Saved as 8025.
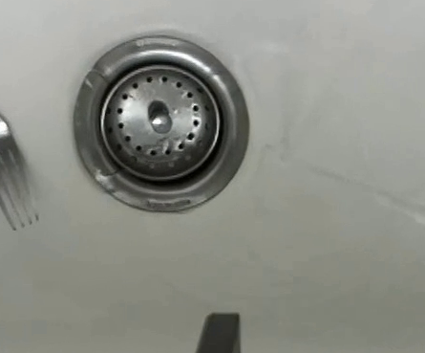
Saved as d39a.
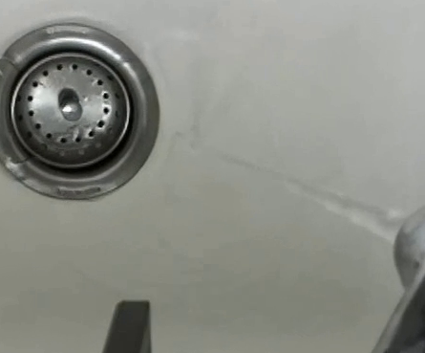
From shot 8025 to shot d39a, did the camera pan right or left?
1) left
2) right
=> 2
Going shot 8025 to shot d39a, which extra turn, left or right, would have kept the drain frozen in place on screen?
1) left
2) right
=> 1
